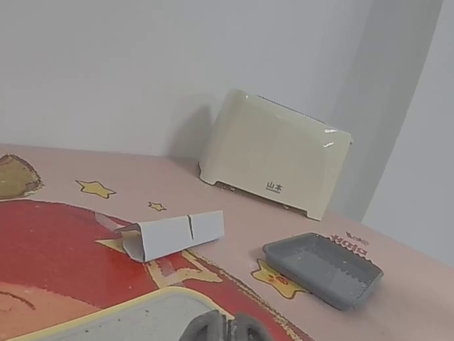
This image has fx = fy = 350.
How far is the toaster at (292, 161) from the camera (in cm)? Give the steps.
Physical span: about 23.1 cm
Edges: (213, 131), (336, 179)
Span in the image = sqrt((336 - 213)^2 + (179 - 131)^2) = 132 px
Depth = focal length * physical span / span in the image = 350 * 23.1 / 132 = 61.3 cm
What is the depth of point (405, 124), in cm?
129.8
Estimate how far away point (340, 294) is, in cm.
30.7
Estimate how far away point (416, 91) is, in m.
1.284
